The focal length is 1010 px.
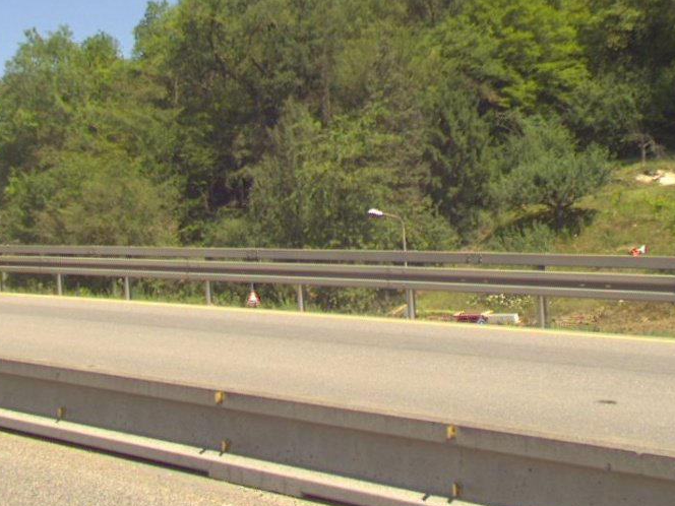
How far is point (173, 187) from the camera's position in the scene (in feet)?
234

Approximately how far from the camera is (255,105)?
77.5 meters

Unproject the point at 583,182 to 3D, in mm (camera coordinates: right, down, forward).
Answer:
(14283, -4087, 60332)

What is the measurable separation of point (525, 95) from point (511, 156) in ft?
22.2

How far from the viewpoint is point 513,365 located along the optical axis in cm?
987

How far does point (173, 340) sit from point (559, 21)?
66.5m

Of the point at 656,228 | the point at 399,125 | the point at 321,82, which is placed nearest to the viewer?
the point at 656,228

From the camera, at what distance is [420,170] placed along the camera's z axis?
6215 centimetres

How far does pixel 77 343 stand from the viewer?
38.6 ft

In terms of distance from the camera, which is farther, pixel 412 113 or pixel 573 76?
pixel 573 76

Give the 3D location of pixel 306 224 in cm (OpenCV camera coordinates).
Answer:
(-193, -171, 6113)

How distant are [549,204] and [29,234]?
150ft

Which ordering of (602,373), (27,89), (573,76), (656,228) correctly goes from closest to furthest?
(602,373) → (27,89) → (656,228) → (573,76)

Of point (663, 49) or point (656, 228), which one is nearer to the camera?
point (656, 228)

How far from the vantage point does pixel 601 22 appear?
74.3 m

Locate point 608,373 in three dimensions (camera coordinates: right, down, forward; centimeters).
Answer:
(239, 103, 929)

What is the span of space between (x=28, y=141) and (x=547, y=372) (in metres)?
11.2

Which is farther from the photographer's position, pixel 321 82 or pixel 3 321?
pixel 321 82

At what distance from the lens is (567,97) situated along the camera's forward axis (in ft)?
259

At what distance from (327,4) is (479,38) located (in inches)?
435

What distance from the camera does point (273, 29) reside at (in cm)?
7841

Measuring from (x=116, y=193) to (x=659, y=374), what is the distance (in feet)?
183

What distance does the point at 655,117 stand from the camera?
6975cm
